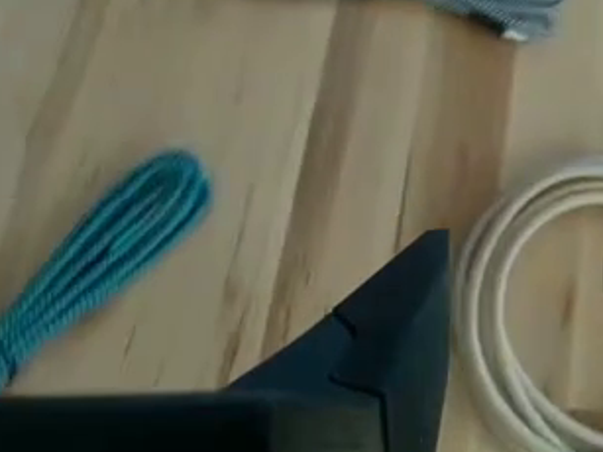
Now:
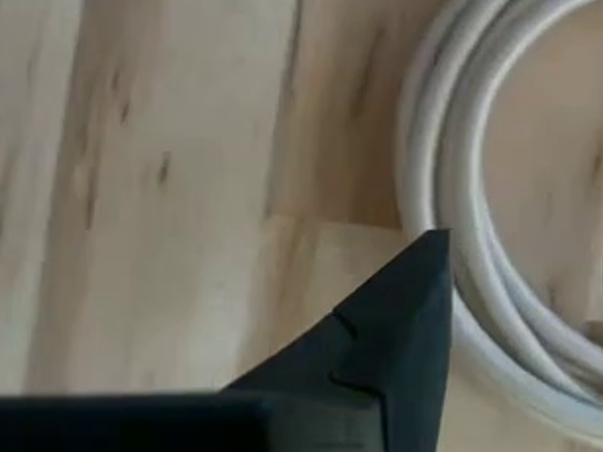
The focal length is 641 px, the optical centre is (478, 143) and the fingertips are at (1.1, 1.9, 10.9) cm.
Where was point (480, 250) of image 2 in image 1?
[504, 361]
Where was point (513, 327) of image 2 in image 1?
[525, 405]
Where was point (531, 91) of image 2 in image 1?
[528, 266]
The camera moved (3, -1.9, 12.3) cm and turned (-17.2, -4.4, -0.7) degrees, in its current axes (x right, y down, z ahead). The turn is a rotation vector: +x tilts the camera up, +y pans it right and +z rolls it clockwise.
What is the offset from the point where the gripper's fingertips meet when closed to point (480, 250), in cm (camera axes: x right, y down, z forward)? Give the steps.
In image 1: (504, 361)
Lens distortion: small
Without the rotation = (504, 361) rotated by (17.2, 4.4, 0.7) degrees = (550, 162)
Parallax in y = 162 − 250 = -88 px
Pixels from centre = 162 − 143 = 19 px
Depth = (focal length × move down − pixels from centre × move ahead) / parallax = (641 × (-1.9) − 19 × 12.3) / (-88) = (-1217.9 − 233.7) / (-88) = -1451.6 / (-88) = 16.5 cm
Right of the camera = (x − centre x) × depth / focal length = (480 − 478) × 16.5 / 641 = 0.1 cm
Down from the camera = (y − centre y) × depth / focal length = (250 − 143) × 16.5 / 641 = 2.8 cm
Offset = (right, down, depth) − fingertips = (0.1, 2.8, 16.5) − (1.1, 1.9, 10.9) = (-1.0, 0.9, 5.6) cm
Between the fingers? no
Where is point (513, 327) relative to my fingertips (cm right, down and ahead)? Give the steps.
In image 1: (525, 405)
Lens distortion: small
Without the rotation = (525, 405) rotated by (17.2, 4.4, 0.7) degrees = (568, 201)
Parallax in y = 201 − 327 = -126 px
Pixels from centre = 201 − 143 = 58 px
Depth = (focal length × move down − pixels from centre × move ahead) / parallax = (641 × (-1.9) − 58 × 12.3) / (-126) = (-1217.9 − 713.4) / (-126) = -1931.3 / (-126) = 15.3 cm
Right of the camera = (x − centre x) × depth / focal length = (513 − 478) × 15.3 / 641 = 0.8 cm
Down from the camera = (y − centre y) × depth / focal length = (327 − 143) × 15.3 / 641 = 4.4 cm
Offset = (right, down, depth) − fingertips = (0.8, 4.4, 15.3) − (1.1, 1.9, 10.9) = (-0.3, 2.5, 4.4) cm
Between the fingers? no
